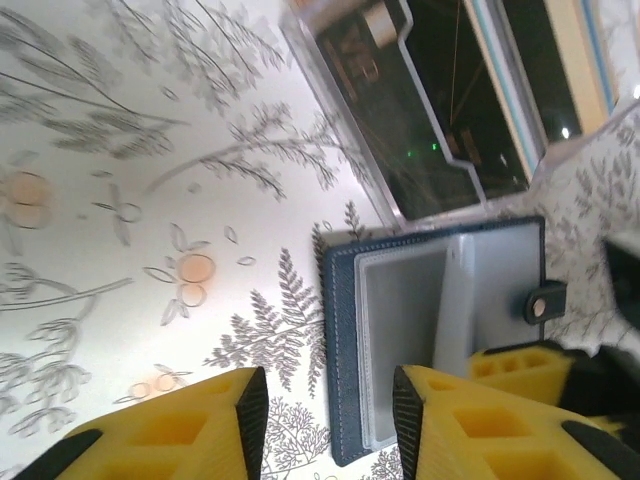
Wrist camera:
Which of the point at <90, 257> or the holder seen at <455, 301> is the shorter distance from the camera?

point at <90, 257>

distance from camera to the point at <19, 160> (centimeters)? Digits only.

11.8

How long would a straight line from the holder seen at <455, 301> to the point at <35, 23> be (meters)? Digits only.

0.203

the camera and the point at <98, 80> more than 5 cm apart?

Yes

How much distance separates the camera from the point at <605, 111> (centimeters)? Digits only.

15.0

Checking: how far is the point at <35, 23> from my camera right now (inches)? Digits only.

4.6

